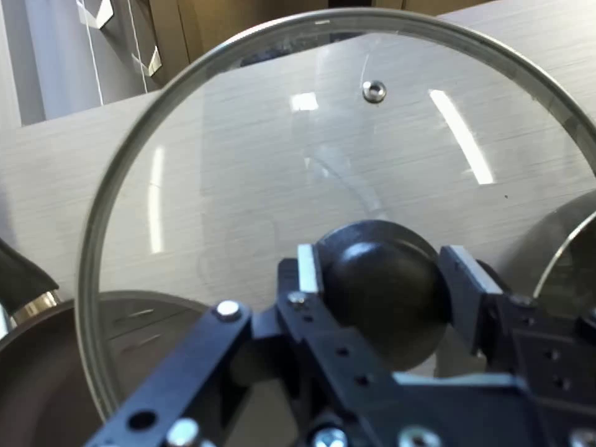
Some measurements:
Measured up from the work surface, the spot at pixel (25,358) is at 4.5 cm.
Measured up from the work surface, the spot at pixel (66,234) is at 0.0 cm.
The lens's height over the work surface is 36.6 cm.
